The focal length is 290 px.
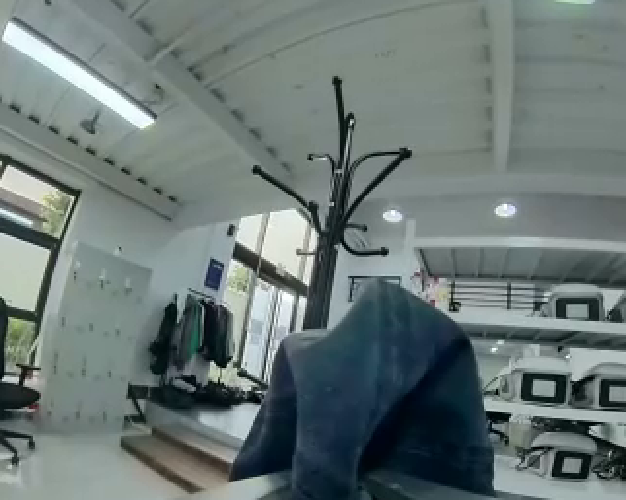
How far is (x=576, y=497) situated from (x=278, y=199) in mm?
3266

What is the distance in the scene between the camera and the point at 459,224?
5.60 m

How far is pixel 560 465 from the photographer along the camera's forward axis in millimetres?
891

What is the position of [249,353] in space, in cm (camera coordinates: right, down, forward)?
(-122.6, 191.5, 526.0)

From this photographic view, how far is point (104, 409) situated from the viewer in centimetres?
241.5

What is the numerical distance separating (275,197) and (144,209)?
5.999ft

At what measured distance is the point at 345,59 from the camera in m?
1.76

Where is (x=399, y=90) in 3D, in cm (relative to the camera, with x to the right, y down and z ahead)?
(55.3, -108.4, 189.7)

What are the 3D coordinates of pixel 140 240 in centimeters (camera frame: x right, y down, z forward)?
(-218.6, -20.4, 355.0)

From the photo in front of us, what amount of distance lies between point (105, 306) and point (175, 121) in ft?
6.25

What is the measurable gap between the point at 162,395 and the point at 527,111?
4.55 metres

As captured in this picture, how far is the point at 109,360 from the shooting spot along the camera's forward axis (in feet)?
8.50

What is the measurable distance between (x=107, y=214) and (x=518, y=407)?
4.20 meters

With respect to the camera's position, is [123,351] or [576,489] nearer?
[576,489]

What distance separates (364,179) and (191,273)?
2.82 m

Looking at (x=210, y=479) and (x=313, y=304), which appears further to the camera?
(x=210, y=479)

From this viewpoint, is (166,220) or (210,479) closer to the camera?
(210,479)

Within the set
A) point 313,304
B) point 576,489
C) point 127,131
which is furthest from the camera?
point 127,131

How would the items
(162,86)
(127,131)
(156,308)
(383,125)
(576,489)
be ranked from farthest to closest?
1. (156,308)
2. (127,131)
3. (383,125)
4. (162,86)
5. (576,489)

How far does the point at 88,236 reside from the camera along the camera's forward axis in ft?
9.84

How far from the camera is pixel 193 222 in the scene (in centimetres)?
379.5

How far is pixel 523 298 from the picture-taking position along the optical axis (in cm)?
593.7

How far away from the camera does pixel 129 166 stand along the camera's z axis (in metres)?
3.20
